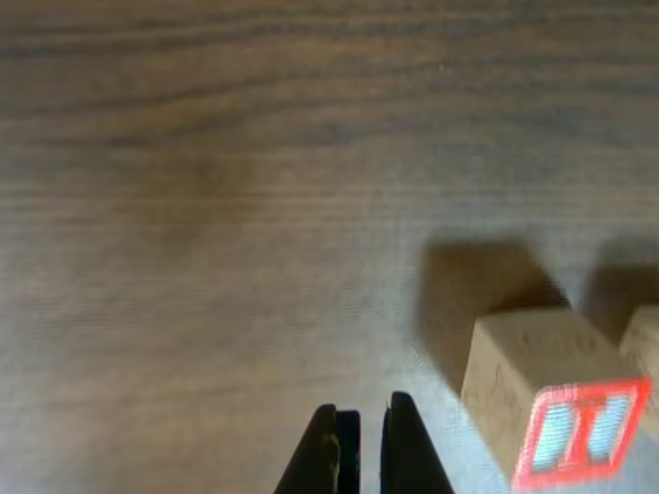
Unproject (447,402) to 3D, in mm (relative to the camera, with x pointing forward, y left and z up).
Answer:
(150, -33, -44)

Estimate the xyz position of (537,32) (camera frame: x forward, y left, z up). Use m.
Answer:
(0.109, -0.044, 0.045)

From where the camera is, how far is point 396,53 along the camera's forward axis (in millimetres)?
106

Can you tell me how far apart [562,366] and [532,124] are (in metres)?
0.056

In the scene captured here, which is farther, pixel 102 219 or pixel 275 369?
pixel 275 369

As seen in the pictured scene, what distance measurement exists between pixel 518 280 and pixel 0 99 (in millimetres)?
119

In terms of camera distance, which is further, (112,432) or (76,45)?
(112,432)

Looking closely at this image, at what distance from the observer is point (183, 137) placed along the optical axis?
0.105 m

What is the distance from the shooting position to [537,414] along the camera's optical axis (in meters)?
0.114

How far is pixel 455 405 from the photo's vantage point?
151 millimetres

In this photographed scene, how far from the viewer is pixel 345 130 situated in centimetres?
11.0

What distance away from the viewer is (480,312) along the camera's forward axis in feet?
0.453

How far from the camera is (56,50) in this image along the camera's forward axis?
0.094 meters

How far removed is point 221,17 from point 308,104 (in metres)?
0.022

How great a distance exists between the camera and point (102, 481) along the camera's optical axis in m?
0.138

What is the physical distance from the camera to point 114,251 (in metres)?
0.112

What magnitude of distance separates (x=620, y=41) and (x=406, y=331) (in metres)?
0.083

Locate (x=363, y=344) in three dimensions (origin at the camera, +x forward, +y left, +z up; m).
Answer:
(0.135, -0.009, -0.025)

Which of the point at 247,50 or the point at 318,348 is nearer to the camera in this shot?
the point at 247,50

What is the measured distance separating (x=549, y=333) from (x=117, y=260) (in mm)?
103

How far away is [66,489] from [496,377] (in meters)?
0.111
